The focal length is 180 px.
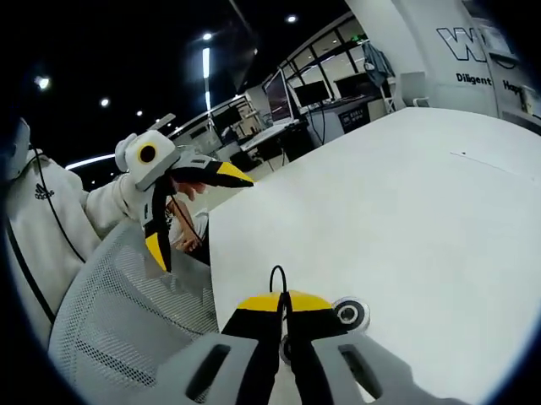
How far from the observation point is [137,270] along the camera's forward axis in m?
0.198

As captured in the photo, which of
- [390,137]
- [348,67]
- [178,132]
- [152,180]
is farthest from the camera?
[178,132]

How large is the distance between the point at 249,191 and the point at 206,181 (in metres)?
0.334

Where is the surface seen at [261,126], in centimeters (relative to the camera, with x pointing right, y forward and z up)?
(-41.8, 430.8, 211.1)

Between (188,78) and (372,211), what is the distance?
14.354 ft

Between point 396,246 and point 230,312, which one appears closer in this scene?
point 396,246

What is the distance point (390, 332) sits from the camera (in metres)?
0.109

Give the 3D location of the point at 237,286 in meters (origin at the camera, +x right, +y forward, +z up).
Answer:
(-0.062, 0.249, -0.121)

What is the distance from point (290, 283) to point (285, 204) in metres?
0.204

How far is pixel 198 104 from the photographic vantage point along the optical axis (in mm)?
4241

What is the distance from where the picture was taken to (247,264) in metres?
0.282

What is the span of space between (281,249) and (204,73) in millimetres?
3920

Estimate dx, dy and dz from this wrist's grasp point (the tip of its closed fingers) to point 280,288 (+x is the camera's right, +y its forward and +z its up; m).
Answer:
(-0.001, 0.092, -0.044)

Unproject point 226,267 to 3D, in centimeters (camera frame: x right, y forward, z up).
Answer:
(-9.1, 29.8, -10.7)

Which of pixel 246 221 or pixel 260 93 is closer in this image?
pixel 246 221

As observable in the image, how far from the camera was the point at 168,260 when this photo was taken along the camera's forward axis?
16.6 centimetres

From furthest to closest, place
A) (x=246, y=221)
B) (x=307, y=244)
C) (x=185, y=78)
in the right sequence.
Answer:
1. (x=185, y=78)
2. (x=246, y=221)
3. (x=307, y=244)

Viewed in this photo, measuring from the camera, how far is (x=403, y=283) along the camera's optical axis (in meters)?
0.142

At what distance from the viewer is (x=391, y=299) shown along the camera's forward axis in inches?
5.37

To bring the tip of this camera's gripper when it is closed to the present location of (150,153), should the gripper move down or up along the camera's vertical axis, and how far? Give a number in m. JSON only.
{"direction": "up", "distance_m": 0.132}

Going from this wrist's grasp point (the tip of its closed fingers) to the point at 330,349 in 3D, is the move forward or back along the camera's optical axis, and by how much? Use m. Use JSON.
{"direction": "back", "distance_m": 0.079}

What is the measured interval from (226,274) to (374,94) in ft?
8.569

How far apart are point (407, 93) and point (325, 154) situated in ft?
6.830

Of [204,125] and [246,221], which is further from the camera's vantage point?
[204,125]

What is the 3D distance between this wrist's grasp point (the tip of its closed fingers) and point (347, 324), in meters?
0.074

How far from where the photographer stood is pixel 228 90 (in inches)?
171.64

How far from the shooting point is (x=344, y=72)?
268.6cm
